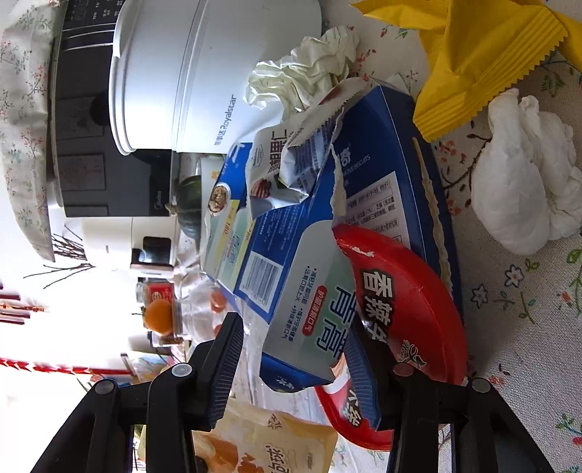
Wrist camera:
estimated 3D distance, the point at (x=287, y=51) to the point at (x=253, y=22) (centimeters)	3.9
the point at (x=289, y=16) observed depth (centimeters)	16.6
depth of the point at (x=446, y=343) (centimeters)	7.4
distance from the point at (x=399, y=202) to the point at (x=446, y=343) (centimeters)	6.0
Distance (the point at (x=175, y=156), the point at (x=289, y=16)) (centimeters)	35.0
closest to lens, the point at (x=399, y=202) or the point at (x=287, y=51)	point at (x=399, y=202)
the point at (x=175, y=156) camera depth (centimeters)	44.2
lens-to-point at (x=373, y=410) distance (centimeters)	6.7
